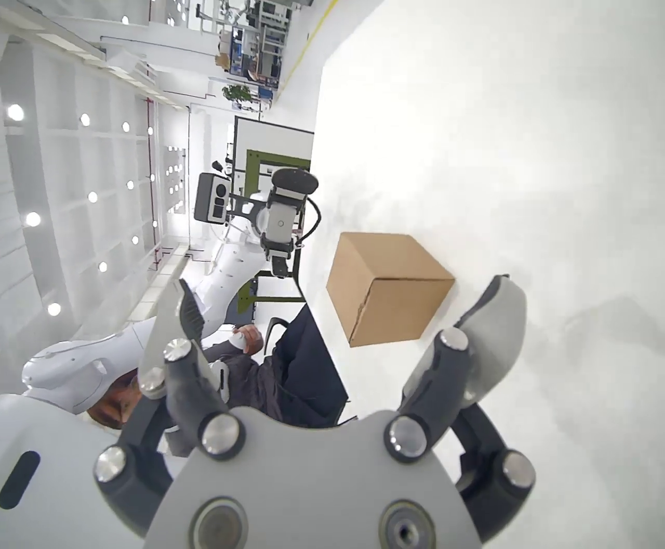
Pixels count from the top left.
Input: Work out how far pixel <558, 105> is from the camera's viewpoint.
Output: Approximately 132 millimetres.
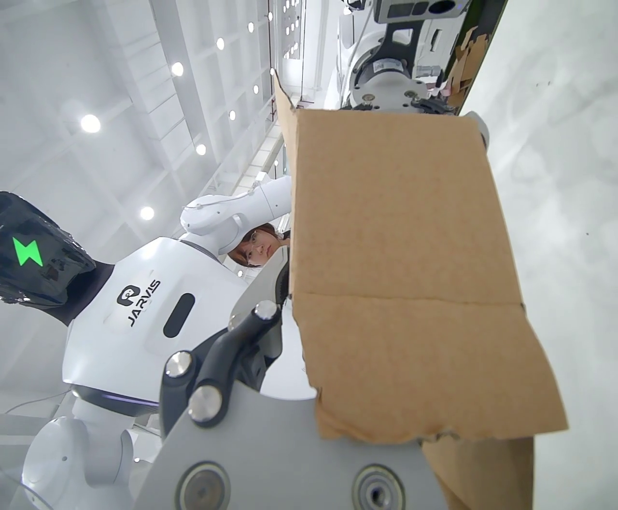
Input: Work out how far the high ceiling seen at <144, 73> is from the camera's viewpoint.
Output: Approximately 3745 millimetres.
